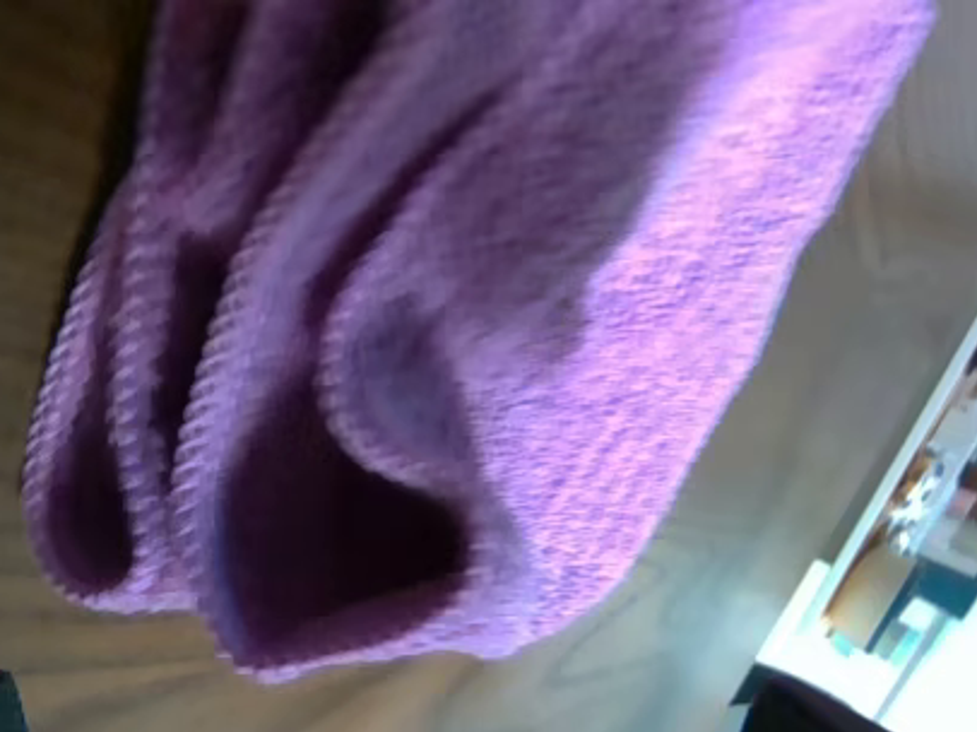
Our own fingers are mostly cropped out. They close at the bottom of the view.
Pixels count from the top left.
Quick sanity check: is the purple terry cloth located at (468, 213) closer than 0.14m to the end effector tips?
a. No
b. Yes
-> b.
